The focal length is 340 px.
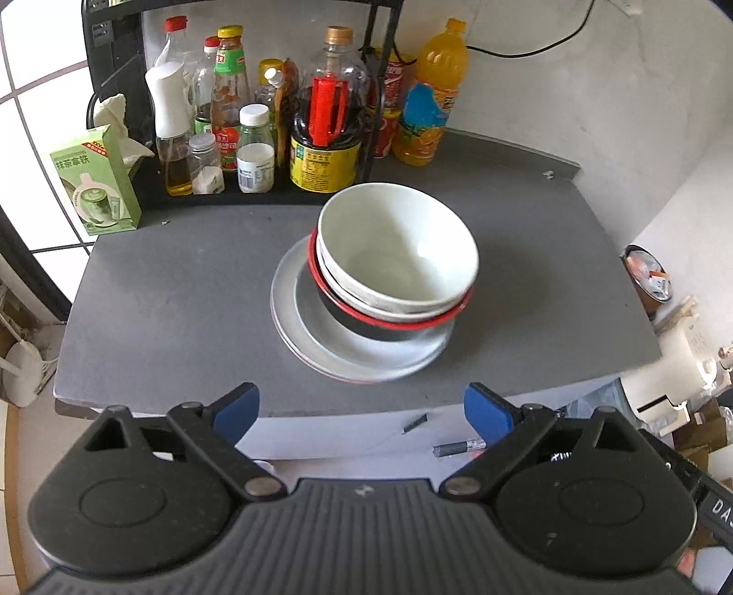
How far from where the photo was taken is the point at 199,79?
0.367 meters

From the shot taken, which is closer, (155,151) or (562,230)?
(155,151)

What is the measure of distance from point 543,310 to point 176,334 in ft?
1.627

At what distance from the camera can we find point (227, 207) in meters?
0.457

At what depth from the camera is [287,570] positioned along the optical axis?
0.127 ft

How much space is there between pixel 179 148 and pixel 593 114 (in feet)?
2.697

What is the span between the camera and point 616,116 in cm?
54.3

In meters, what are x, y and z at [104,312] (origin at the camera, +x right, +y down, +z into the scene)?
(-0.323, 0.006, 0.340)

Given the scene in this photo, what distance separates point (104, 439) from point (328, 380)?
0.955 feet

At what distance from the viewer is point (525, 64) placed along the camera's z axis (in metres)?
0.466

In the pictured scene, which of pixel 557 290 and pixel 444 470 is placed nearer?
pixel 557 290

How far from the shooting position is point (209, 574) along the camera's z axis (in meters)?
0.035

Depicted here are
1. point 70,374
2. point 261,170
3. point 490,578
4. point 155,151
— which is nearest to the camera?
point 490,578

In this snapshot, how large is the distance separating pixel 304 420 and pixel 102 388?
24.2 cm

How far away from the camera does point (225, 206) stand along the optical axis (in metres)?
0.459

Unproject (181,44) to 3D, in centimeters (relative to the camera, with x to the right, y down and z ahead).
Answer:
(-26.3, -38.5, 33.5)

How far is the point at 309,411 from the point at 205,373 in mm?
118

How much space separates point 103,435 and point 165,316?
329 millimetres

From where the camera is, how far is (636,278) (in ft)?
2.548

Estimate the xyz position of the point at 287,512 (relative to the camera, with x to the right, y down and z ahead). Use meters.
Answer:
(-0.013, 0.036, 0.051)

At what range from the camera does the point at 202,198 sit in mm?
436

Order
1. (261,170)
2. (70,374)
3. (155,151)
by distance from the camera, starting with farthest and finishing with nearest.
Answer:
1. (155,151)
2. (261,170)
3. (70,374)

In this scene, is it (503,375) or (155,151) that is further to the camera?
(155,151)
